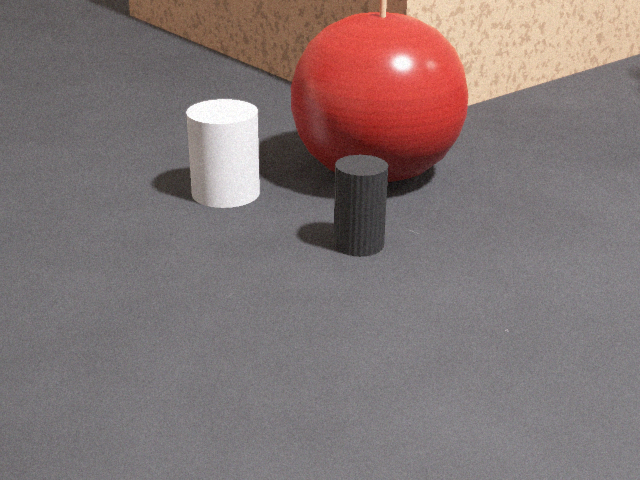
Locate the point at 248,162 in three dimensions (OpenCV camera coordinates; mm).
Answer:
(-27, -29, 326)

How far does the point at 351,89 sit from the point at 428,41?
1.38 inches

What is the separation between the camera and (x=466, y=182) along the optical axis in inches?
13.90

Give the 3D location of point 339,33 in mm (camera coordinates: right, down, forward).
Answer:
(7, -77, 324)

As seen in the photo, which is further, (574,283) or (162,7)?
(162,7)

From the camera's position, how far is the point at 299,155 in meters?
0.376

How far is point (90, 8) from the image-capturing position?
23.63 inches

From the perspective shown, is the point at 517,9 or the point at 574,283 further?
the point at 517,9

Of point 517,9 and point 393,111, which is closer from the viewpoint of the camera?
point 393,111

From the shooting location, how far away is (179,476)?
0.205 meters

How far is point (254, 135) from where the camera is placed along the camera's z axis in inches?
12.80

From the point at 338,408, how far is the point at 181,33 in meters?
0.367

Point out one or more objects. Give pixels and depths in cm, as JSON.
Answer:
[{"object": "cap", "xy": [360, 205], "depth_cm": 28.9}]

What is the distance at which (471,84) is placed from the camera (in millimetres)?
430

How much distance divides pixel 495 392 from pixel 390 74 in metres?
0.128

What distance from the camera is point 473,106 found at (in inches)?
17.06

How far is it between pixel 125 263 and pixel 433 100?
0.123 meters

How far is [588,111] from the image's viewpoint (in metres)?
0.429
